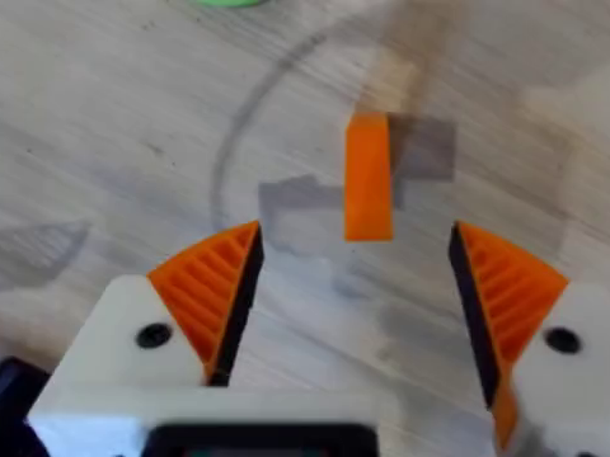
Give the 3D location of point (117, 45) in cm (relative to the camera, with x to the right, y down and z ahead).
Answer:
(-10.2, -10.1, 26.3)

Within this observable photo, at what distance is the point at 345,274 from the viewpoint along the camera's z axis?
0.293 metres

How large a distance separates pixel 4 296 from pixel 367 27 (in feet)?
0.979

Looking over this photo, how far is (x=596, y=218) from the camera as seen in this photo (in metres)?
0.257

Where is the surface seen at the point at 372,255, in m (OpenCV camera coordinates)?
(0.042, 0.017, 0.286)

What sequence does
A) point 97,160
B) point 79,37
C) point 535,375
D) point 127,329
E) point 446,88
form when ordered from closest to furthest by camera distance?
1. point 535,375
2. point 127,329
3. point 446,88
4. point 79,37
5. point 97,160

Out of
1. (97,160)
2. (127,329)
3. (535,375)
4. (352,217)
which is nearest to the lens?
(535,375)

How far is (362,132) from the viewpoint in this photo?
213mm

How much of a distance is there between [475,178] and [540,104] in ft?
0.169

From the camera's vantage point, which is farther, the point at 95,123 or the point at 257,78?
the point at 95,123

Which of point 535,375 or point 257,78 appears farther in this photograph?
point 257,78

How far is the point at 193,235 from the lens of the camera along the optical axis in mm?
299

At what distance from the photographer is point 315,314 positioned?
306 millimetres

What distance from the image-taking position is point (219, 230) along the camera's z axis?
29.5 centimetres

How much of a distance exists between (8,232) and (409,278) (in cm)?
26.0

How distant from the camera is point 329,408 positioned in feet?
0.362

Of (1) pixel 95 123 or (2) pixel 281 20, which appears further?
(1) pixel 95 123

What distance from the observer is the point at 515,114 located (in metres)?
0.244

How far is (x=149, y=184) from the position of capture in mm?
291

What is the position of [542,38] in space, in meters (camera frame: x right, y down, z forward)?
(0.122, -0.098, 0.229)

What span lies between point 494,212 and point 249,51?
16.6 centimetres

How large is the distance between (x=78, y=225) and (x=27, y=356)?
11.9 cm

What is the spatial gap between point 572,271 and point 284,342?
0.621 ft
